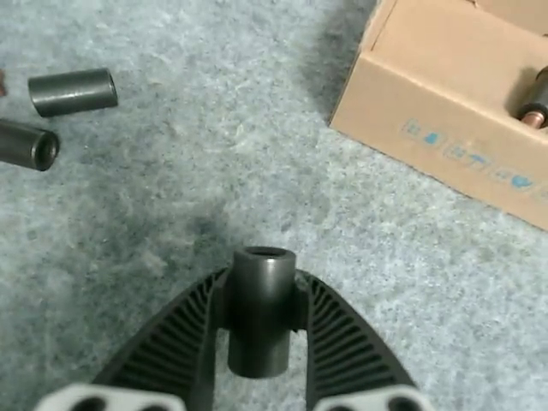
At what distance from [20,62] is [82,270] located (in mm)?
114

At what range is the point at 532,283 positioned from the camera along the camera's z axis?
18.5cm

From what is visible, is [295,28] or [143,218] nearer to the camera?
[143,218]

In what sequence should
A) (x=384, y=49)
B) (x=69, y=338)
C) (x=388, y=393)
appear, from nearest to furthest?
1. (x=388, y=393)
2. (x=69, y=338)
3. (x=384, y=49)

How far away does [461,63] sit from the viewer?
9.39 inches

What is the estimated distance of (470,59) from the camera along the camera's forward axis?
0.242 m

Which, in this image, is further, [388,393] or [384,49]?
[384,49]

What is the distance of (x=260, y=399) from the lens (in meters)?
0.147

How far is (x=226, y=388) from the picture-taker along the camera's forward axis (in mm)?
147

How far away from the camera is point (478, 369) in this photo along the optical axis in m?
0.164

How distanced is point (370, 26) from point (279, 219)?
0.306 feet

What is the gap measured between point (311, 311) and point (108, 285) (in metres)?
0.092

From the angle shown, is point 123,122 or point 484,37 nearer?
point 123,122

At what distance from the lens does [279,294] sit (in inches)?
4.63

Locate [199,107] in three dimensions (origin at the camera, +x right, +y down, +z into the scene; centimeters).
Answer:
(-4.3, -5.0, 19.6)

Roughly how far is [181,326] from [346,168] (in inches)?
4.88

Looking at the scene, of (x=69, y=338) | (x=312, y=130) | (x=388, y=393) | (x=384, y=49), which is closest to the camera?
(x=388, y=393)

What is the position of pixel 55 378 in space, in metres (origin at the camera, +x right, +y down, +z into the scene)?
(-0.083, 0.062, 0.139)

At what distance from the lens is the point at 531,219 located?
0.652 feet

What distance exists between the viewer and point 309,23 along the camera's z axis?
23.4cm

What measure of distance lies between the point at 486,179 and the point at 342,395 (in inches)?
5.90

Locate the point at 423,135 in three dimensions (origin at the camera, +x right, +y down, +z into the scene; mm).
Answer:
(65, -33, 182)

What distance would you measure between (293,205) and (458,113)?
3.19 inches
